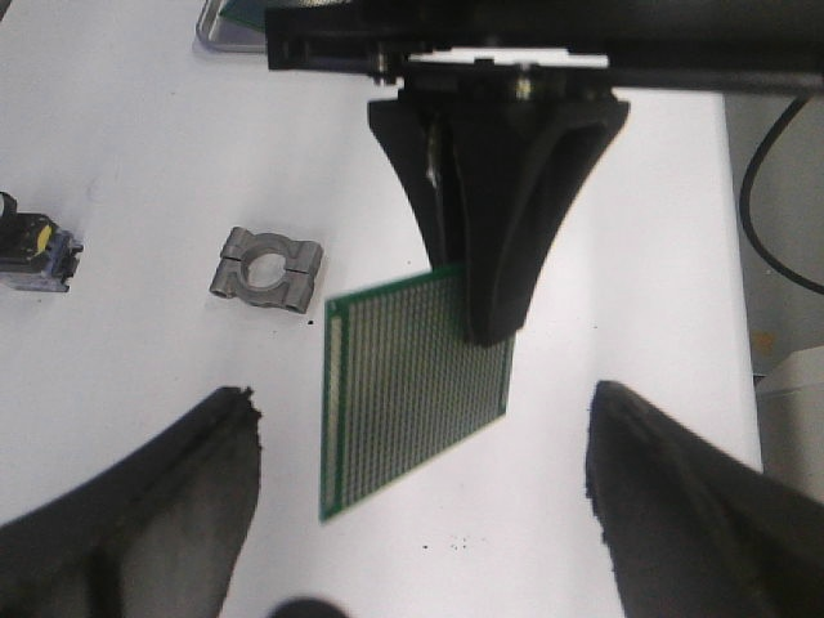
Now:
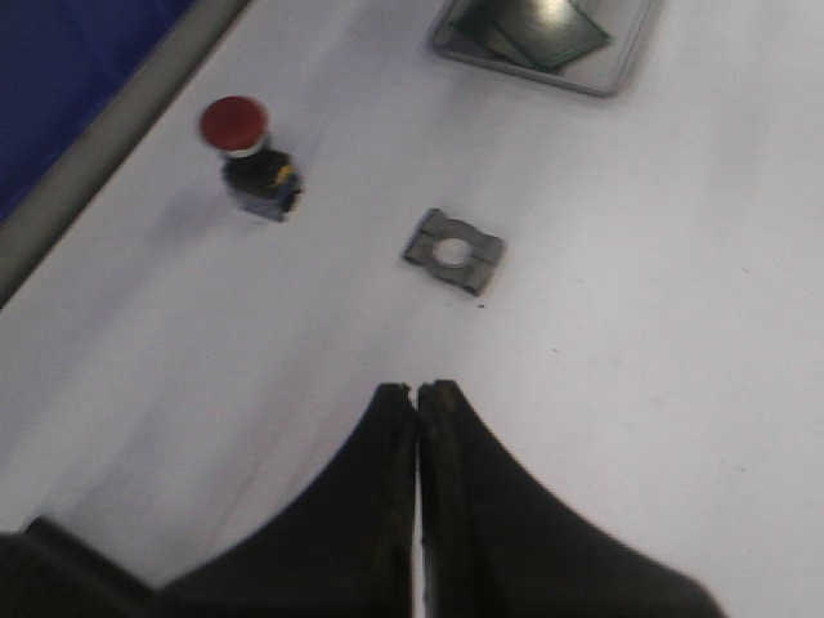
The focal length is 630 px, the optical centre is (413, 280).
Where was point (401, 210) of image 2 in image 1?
[201, 239]
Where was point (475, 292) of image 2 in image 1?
[299, 310]
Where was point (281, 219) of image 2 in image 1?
[66, 287]
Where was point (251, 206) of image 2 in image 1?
[24, 284]
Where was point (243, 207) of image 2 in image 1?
[17, 287]
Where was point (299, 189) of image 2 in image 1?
[80, 246]
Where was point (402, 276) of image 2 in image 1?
[215, 315]
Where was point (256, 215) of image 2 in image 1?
[35, 291]
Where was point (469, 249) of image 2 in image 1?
[282, 262]
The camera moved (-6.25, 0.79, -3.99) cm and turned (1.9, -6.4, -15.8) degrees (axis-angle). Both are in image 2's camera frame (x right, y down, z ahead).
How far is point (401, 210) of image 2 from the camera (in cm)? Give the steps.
Same point in image 1: (201, 239)
Lens distortion: small
Without the rotation = (201, 239) rotated by (-1.9, 6.4, 15.8) degrees = (292, 216)
Parallax in x = 292 - 401 = -109 px
Pixels from centre = 292 - 413 = -121 px
Depth = (focal length * move right - pixels from centre * move ahead) / parallax = (630 * (-6.25) - (-121) * (-3.99)) / (-109) = (-3937.5 - 482.79) / (-109) = -4420.29 / (-109) = 40.6 cm
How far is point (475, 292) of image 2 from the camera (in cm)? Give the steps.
Same point in image 1: (299, 310)
Lens distortion: small
Without the rotation = (299, 310) rotated by (-1.9, 6.4, 15.8) degrees = (363, 308)
Parallax in x = 363 - 475 = -112 px
Pixels from centre = 363 - 413 = -50 px
Depth = (focal length * move right - pixels from centre * move ahead) / parallax = (630 * (-6.25) - (-50) * (-3.99)) / (-112) = (-3937.5 - 199.5) / (-112) = -4137 / (-112) = 36.9 cm
